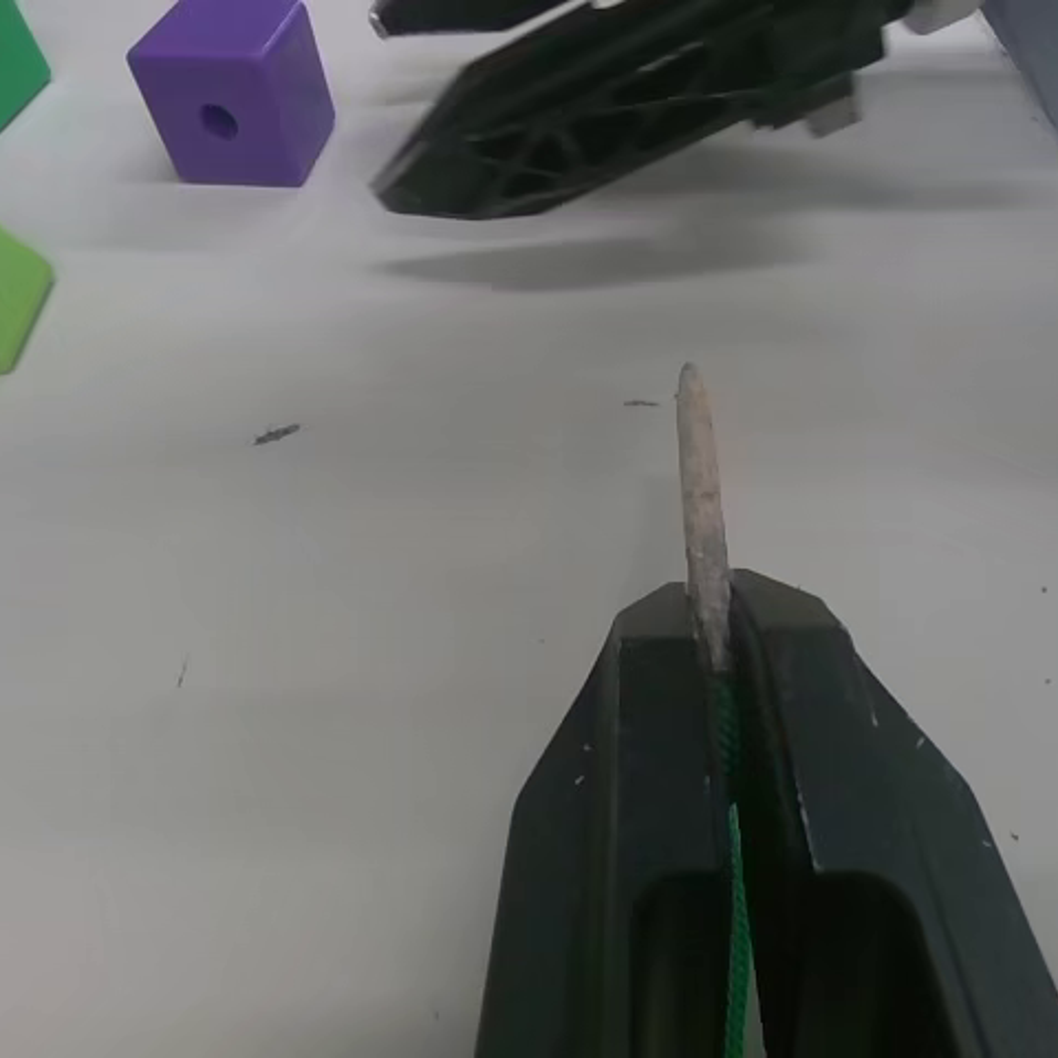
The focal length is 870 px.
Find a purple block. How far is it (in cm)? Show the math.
Location: (228, 71)
Endpoints: (144, 93), (329, 93)
Apparent size = 329 - 144 = 185 px
True size ≈ 3.9 cm
Distance = focal length × true size / apparent size = 870 × 3.9 / 185 = 18.3 cm
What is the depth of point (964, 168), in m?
0.20
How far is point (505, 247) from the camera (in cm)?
17.7
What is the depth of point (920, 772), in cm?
6.7
